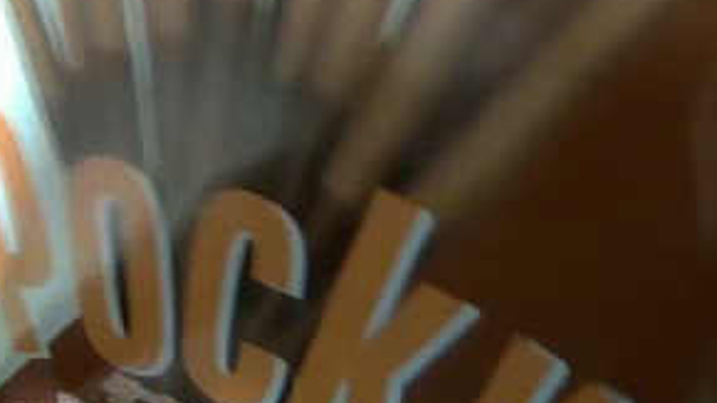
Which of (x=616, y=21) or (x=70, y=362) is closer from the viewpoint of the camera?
(x=616, y=21)

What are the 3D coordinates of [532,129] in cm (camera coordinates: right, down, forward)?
(1.3, -0.5, 5.9)

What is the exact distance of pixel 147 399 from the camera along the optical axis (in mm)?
76

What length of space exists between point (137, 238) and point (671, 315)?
4.4cm

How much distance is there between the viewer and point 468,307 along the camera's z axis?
2.52 inches

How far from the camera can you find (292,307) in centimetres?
6.8

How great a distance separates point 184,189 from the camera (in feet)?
0.222

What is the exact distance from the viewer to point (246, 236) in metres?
0.067

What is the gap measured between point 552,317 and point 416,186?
0.048 ft

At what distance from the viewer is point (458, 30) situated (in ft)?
0.190

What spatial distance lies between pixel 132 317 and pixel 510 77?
0.132 ft

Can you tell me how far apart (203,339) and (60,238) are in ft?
0.054

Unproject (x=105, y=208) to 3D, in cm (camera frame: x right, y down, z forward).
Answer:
(-2.3, 0.1, 7.1)

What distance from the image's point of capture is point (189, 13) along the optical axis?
0.063 metres

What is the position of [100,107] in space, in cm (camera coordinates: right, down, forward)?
(-2.2, -0.8, 6.8)

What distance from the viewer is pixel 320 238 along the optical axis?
6.5cm

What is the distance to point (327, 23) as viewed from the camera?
0.060m

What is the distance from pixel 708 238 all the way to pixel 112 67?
0.159ft
